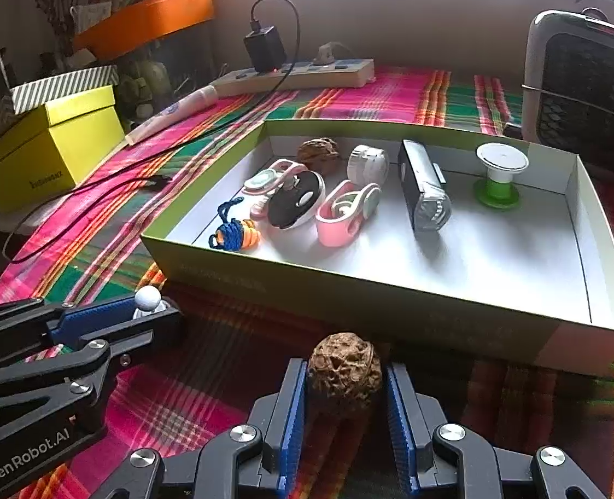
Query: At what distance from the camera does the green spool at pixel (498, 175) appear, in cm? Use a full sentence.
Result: In camera coordinates, the green spool at pixel (498, 175) has a depth of 17.7 cm.
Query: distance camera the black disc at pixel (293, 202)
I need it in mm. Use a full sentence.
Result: The camera is separated from the black disc at pixel (293, 202) by 195 mm.
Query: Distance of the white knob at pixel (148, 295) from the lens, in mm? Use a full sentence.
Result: The camera sees the white knob at pixel (148, 295) at a depth of 135 mm.
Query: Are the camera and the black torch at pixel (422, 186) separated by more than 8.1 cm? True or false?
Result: true
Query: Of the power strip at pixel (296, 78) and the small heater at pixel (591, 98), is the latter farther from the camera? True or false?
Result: false
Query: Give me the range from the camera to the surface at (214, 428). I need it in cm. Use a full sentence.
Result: The camera sees the surface at (214, 428) at a depth of 12.5 cm.
